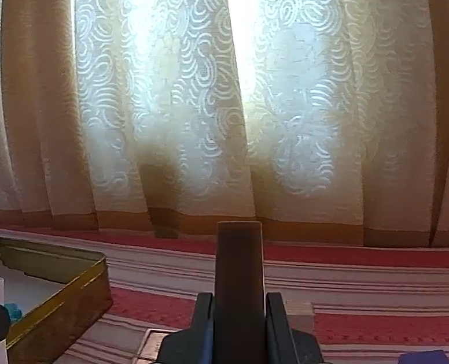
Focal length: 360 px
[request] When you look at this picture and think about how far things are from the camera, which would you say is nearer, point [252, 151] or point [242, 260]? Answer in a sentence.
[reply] For point [252, 151] versus point [242, 260], closer to the camera is point [242, 260].
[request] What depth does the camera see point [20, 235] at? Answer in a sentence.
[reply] In this image, the depth of point [20, 235] is roughly 54 centimeters.
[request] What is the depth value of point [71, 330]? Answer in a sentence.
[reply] In this image, the depth of point [71, 330] is roughly 27 centimeters.
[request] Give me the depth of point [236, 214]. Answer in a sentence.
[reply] As far as I can tell, point [236, 214] is 50 centimeters from the camera.
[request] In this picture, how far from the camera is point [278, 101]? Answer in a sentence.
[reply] As far as I can tell, point [278, 101] is 46 centimeters from the camera.
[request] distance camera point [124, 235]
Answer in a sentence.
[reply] The estimated depth of point [124, 235] from the camera is 54 centimeters.
